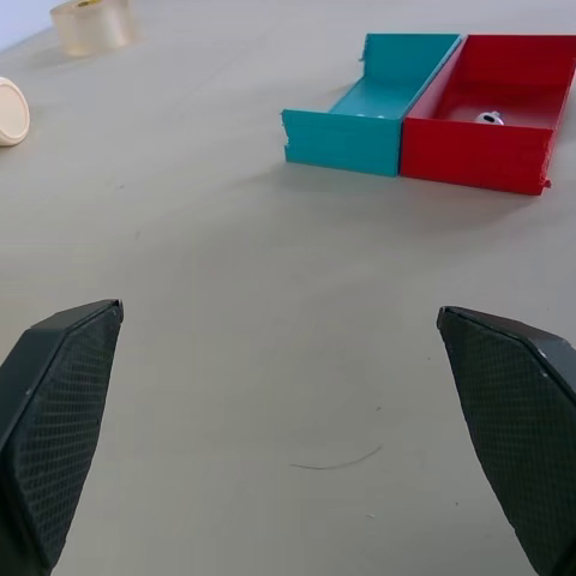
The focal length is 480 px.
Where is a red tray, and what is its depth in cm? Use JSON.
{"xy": [480, 155], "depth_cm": 22.5}
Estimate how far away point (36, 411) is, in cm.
6.2
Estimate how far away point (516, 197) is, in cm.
22.6
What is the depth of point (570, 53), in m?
0.275
